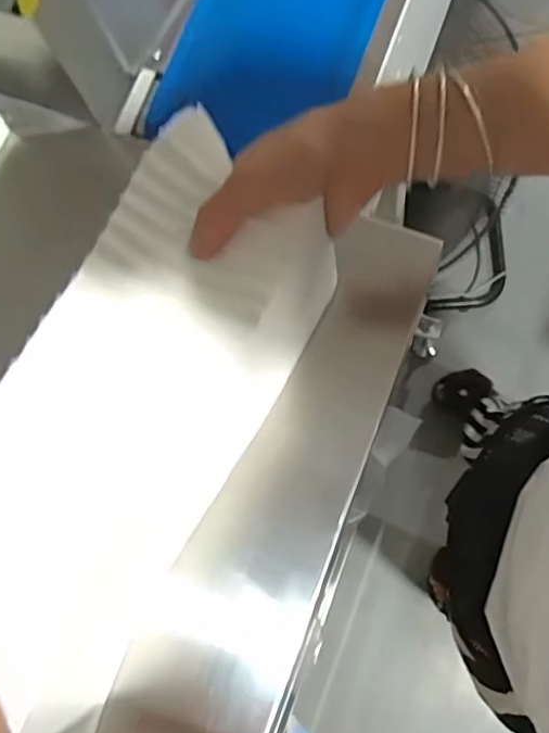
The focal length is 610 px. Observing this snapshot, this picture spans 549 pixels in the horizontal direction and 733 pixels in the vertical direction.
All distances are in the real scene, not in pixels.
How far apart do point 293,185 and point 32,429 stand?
0.217 meters

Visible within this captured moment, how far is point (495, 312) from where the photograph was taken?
1.392m

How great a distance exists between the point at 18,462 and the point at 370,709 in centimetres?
107.7

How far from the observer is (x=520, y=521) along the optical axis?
1.369 feet

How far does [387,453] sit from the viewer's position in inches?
33.75

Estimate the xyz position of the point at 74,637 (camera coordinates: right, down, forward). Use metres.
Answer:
(-0.121, 0.178, 0.402)

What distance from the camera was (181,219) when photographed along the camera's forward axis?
16.37 inches

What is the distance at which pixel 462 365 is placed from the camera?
1.396m

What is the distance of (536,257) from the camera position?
1318 millimetres

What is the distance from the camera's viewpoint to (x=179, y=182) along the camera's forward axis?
0.419 m

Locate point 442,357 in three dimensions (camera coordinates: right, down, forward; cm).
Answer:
(41.2, -0.9, 140.1)

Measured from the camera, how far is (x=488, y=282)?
4.485 ft

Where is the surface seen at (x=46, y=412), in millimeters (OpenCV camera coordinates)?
(-132, 35, 414)

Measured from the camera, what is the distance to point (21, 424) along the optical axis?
0.409m

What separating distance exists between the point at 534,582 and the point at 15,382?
1.075 feet
